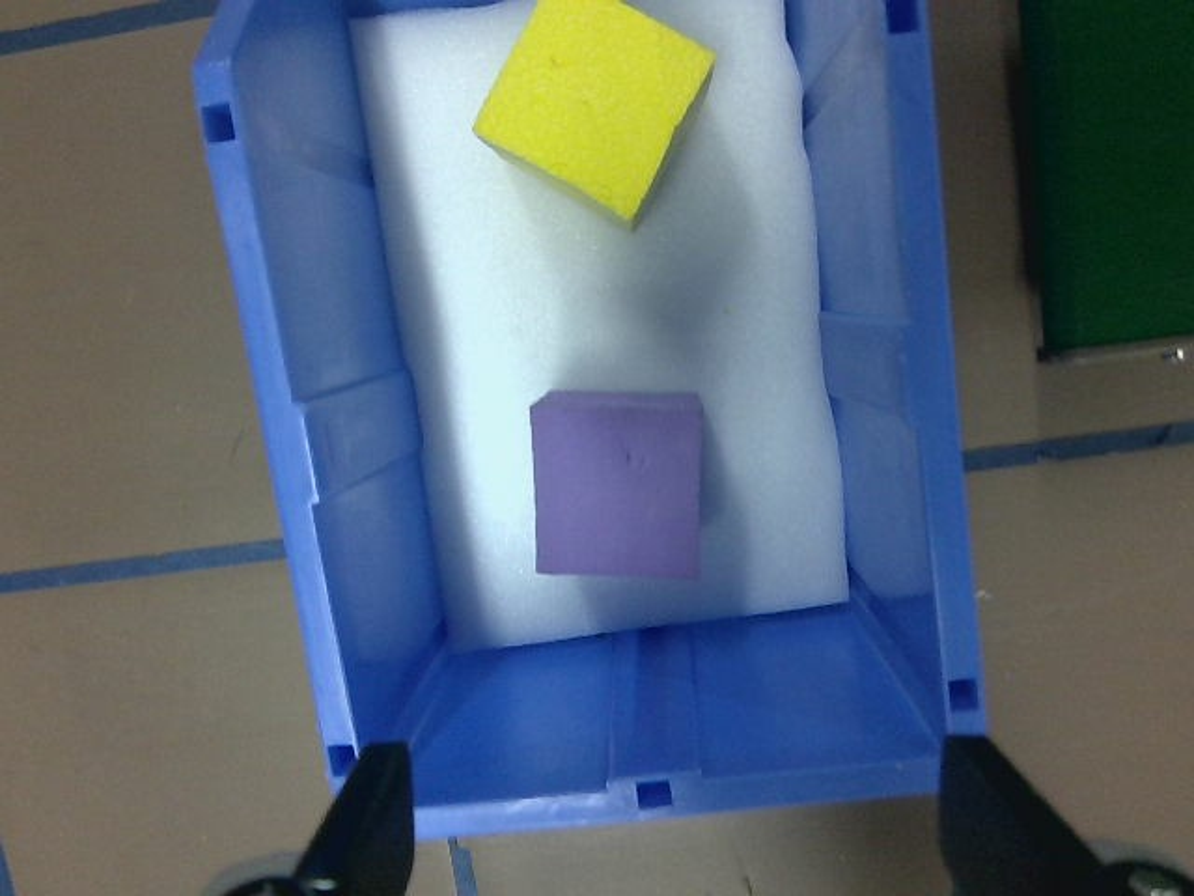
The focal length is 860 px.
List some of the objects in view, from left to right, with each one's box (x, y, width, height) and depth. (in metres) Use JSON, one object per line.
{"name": "blue plastic bin", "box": [196, 0, 789, 836], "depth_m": 0.296}
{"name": "white foam sheet", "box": [353, 0, 494, 650], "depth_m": 0.346}
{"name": "yellow foam cube", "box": [474, 0, 241, 226], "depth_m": 0.276}
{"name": "purple cube", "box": [530, 392, 173, 187], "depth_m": 0.295}

